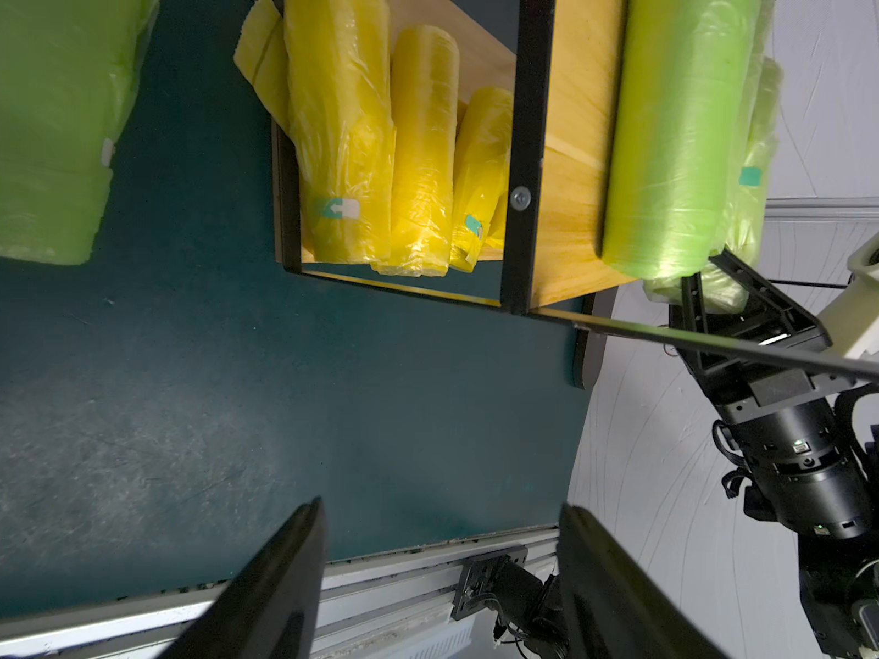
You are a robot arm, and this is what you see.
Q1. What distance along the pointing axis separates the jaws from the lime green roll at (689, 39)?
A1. ~9.1 cm

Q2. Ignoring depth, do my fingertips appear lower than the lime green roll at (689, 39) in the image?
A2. yes

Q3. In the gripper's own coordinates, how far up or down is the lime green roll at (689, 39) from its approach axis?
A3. up: 11.1 cm

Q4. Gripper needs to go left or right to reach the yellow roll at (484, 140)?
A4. right

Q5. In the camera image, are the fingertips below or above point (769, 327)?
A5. below

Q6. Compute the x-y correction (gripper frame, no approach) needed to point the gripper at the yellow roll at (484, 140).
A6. right: 3.2 cm, then up: 7.3 cm

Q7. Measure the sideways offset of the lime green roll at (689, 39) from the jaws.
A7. right: 8.5 cm

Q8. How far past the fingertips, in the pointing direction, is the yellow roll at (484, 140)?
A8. ~25.3 cm

